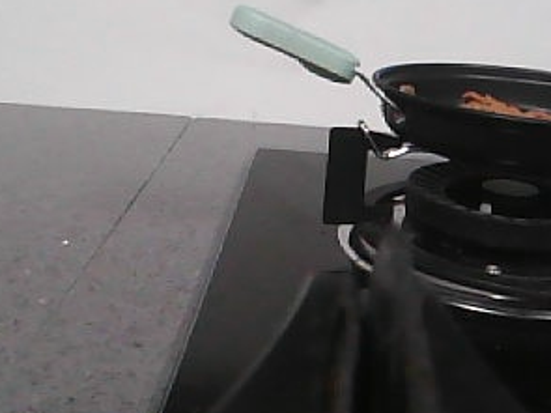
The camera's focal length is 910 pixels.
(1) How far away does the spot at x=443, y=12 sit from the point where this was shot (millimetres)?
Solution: 718 millimetres
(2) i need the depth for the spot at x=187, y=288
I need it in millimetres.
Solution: 437 millimetres
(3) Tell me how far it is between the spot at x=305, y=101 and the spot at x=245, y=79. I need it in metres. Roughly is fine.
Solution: 0.05 metres
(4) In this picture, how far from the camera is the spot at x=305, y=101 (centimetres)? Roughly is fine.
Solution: 75 centimetres
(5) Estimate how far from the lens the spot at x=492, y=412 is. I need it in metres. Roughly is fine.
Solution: 0.08 metres
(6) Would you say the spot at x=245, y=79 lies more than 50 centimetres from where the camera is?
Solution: yes
